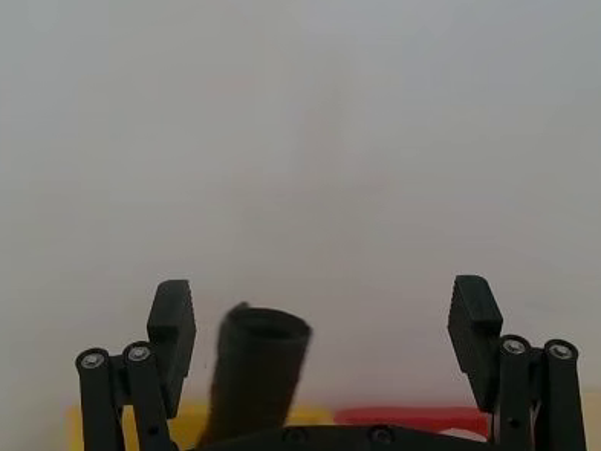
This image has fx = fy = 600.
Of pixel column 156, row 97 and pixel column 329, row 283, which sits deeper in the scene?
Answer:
pixel column 329, row 283
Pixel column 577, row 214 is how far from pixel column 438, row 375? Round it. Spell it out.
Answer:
eighteen centimetres
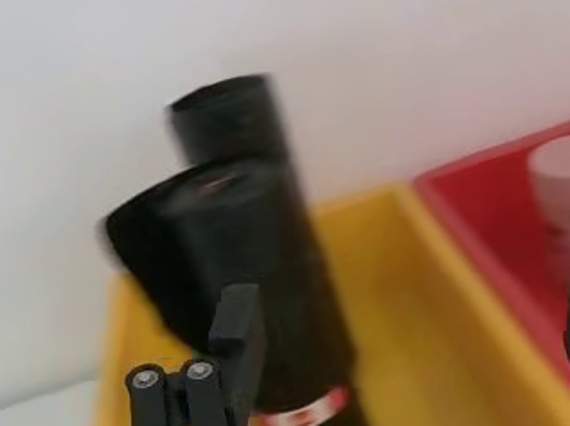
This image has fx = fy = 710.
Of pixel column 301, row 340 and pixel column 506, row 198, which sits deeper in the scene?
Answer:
pixel column 506, row 198
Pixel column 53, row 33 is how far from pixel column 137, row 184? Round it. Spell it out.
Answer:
ten centimetres
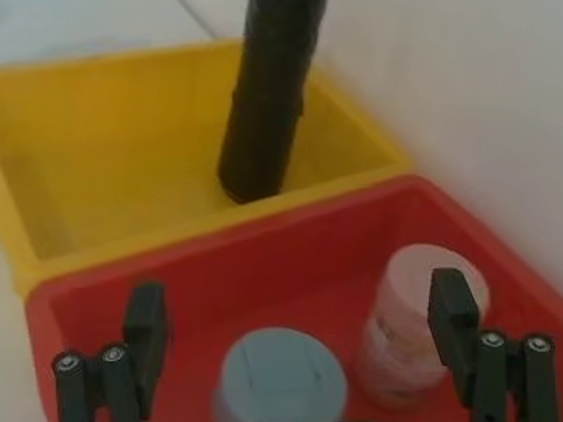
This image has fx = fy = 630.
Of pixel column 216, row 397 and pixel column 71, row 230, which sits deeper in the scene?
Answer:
pixel column 71, row 230
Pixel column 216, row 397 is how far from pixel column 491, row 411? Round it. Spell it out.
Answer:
fourteen centimetres
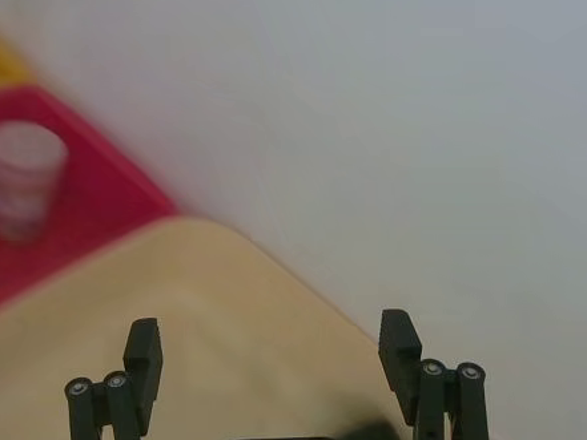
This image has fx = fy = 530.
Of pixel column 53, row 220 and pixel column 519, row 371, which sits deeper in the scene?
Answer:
pixel column 53, row 220
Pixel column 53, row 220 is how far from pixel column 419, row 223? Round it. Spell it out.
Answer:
twenty-seven centimetres
